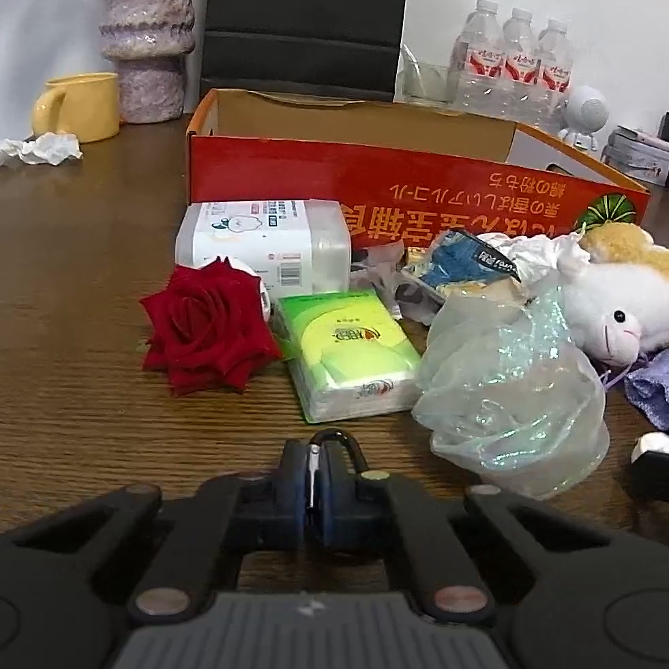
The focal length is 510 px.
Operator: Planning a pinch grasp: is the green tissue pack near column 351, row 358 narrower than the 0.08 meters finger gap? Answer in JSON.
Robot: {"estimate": true}
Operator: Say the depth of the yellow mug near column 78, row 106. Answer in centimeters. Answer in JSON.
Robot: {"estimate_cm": 51.8}
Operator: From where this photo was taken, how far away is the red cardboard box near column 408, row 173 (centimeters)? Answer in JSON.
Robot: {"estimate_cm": 29.2}
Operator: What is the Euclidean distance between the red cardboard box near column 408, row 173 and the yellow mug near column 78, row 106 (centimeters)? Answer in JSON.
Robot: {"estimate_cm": 43.7}
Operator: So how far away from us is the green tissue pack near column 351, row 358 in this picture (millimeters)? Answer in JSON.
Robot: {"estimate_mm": 202}
